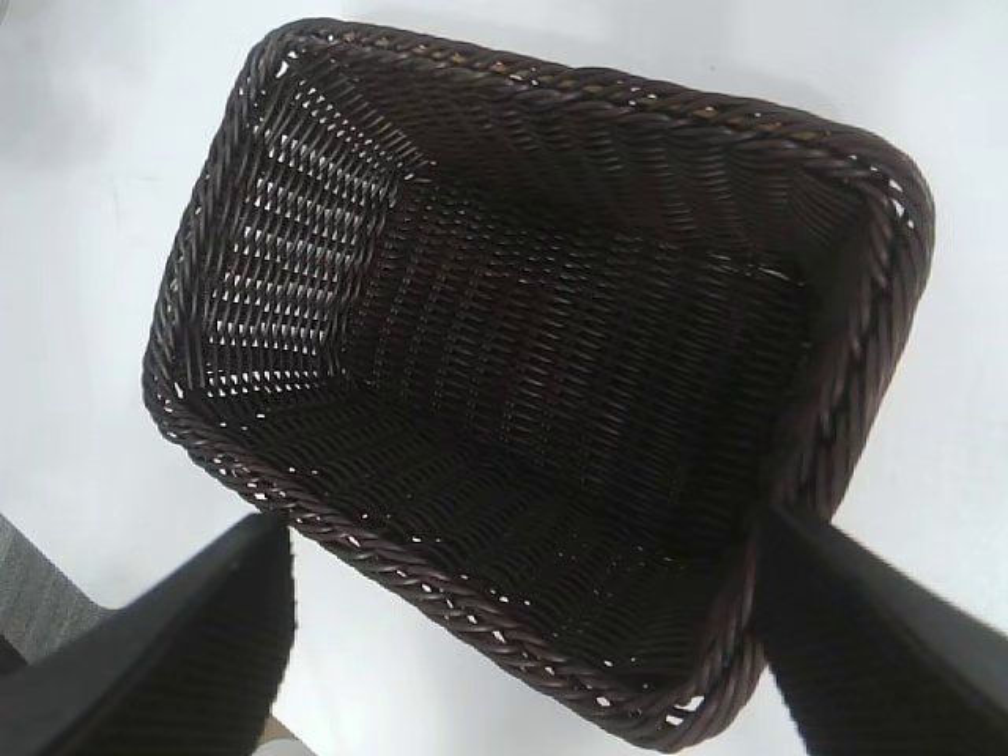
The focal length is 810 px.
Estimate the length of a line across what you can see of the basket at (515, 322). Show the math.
Actual size ≈ 19.2 cm
Edges: (413, 604), (625, 74)
Apparent size = √((625 − 413)² + (604 − 74)²) = 571 px
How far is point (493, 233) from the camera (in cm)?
39.6
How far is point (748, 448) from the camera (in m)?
0.326
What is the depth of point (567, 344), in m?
0.367
